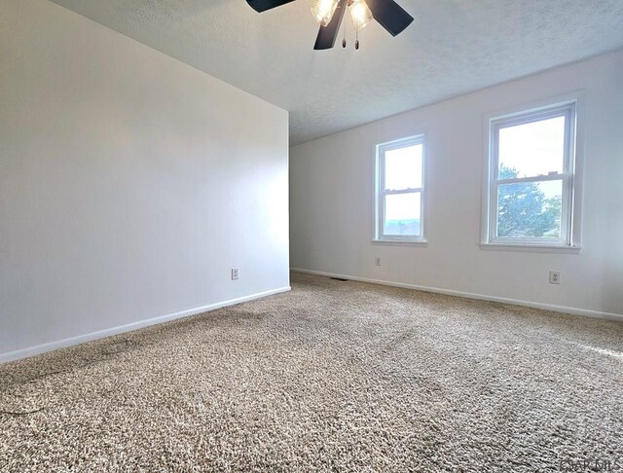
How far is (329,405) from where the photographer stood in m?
1.22

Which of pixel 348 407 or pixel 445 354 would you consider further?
pixel 445 354

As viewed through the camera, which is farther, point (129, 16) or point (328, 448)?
point (129, 16)

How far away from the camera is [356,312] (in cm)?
256

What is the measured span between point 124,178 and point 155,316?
3.79 feet

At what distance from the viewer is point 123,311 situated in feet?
6.88

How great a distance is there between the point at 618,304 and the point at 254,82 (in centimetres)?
390

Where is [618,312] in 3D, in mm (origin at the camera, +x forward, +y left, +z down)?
(2320, -2651, 660)

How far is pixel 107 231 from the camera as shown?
2008 mm

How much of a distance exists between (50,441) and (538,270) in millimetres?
3662

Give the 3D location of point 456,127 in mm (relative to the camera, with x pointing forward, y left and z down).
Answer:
(3129, -1683, -1264)

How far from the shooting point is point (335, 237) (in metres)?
4.41

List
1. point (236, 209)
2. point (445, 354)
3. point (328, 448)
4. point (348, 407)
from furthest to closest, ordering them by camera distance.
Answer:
point (236, 209), point (445, 354), point (348, 407), point (328, 448)

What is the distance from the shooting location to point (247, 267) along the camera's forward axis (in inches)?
119

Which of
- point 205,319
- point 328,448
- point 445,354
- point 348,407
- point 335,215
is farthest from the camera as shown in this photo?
point 335,215

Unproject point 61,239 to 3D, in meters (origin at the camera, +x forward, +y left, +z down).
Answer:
(1.82, 1.69, 0.02)

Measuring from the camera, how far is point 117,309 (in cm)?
207

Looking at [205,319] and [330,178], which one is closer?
[205,319]

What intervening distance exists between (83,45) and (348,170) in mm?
3178

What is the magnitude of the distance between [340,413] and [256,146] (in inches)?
107

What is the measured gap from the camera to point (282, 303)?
2.90 meters

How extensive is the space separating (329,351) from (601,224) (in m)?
2.64

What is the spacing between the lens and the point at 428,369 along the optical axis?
1531 mm
